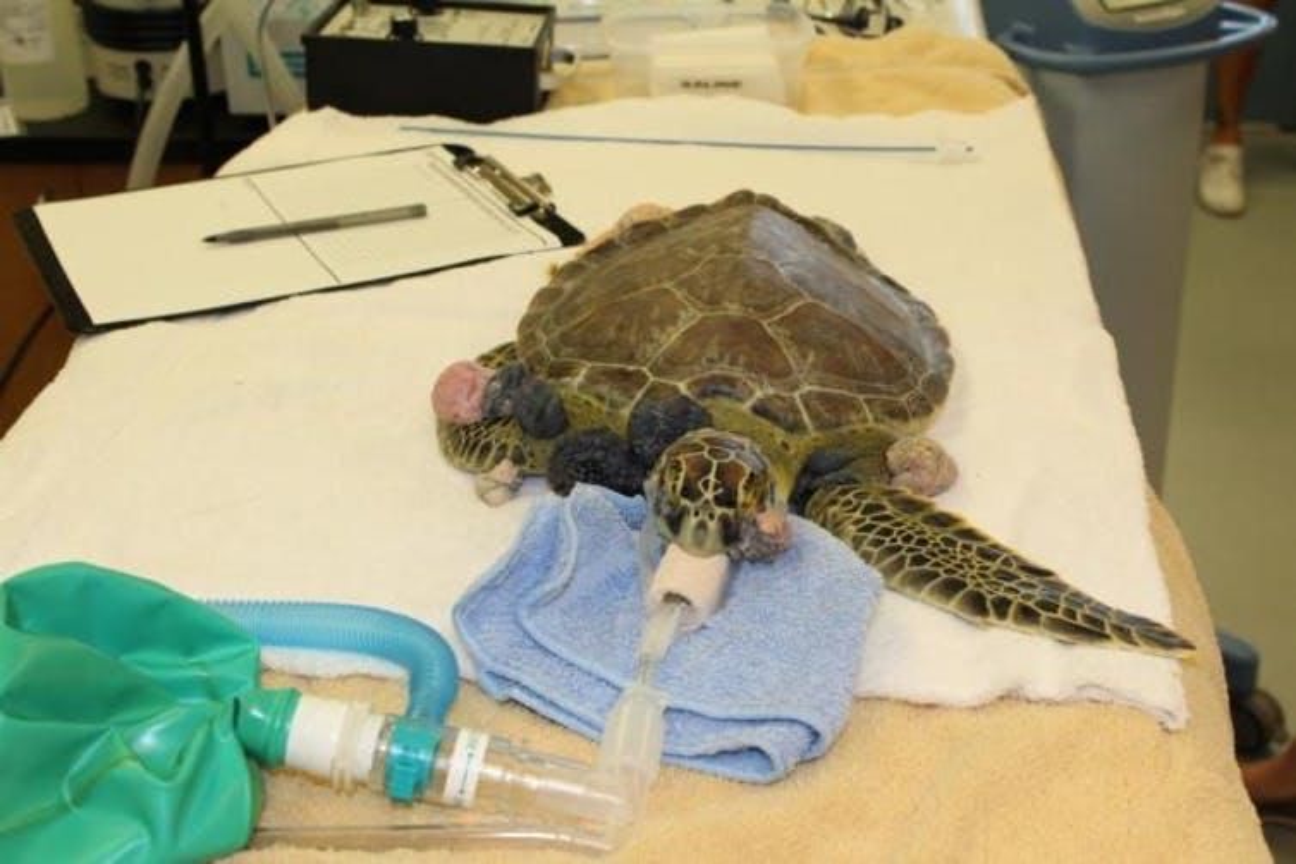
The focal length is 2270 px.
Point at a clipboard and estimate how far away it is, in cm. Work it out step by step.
Location: (210, 279)
Edge pixels: (40, 263), (550, 201)
Span in the image = √((550 - 40)² + (263 - 201)²) = 514 px
Actual span ≈ 29.6 cm
Distance = focal length × actual span / span in the image = 2270 × 29.6 / 514 = 130.7 cm
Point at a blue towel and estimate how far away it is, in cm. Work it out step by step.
Location: (709, 669)
Edge pixels: (464, 596), (853, 672)
Span in the image = √((853 - 464)² + (672 - 596)²) = 396 px
Actual span ≈ 16.7 cm
Distance = focal length × actual span / span in the image = 2270 × 16.7 / 396 = 95.7 cm
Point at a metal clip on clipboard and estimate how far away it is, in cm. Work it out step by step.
Location: (507, 182)
Edge pixels: (456, 153), (552, 210)
Span in the image = √((552 - 456)² + (210 - 153)²) = 112 px
Actual span ≈ 6.8 cm
Distance = focal length × actual span / span in the image = 2270 × 6.8 / 112 = 137.8 cm
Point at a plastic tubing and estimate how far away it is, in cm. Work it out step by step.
Location: (358, 641)
Edge pixels: (207, 602), (458, 677)
Span in the image = √((458 - 207)² + (677 - 602)²) = 262 px
Actual span ≈ 11.1 cm
Distance = focal length × actual span / span in the image = 2270 × 11.1 / 262 = 96.2 cm
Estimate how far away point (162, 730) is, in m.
0.879
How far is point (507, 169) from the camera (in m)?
1.410
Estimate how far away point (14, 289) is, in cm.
170.6
